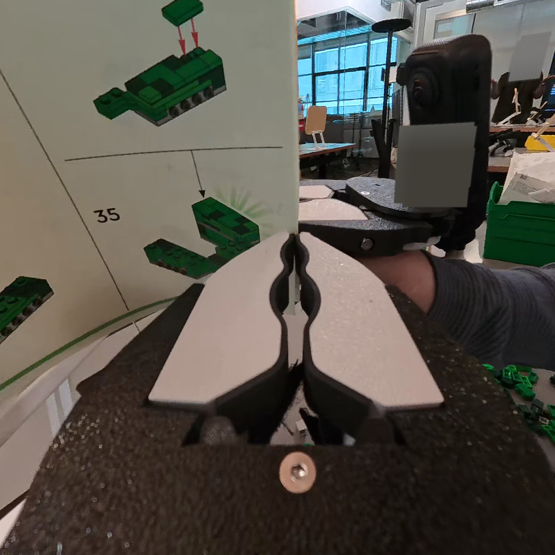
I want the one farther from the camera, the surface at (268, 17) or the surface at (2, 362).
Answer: surface at (2, 362)
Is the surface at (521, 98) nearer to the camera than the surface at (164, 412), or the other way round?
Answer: surface at (164, 412)
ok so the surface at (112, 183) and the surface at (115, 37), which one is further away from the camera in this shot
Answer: surface at (112, 183)
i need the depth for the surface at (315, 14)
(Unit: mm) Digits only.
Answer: 4147
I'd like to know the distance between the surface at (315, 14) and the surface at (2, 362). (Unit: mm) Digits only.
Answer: 5555
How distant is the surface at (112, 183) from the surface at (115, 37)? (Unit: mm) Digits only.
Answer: 52
